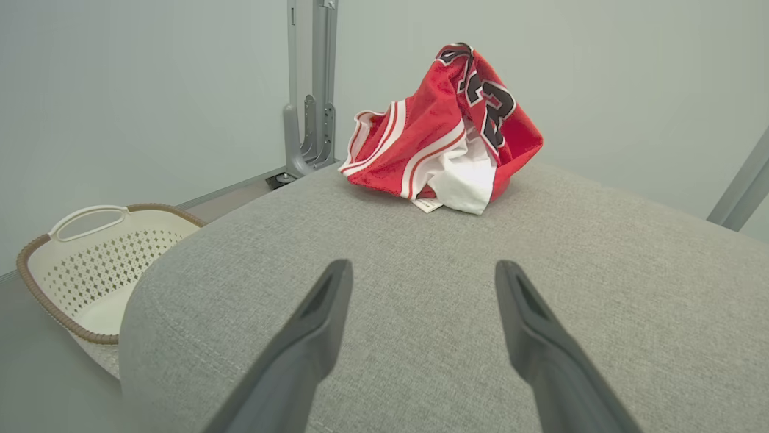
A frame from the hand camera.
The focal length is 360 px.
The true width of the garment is 15.0cm.
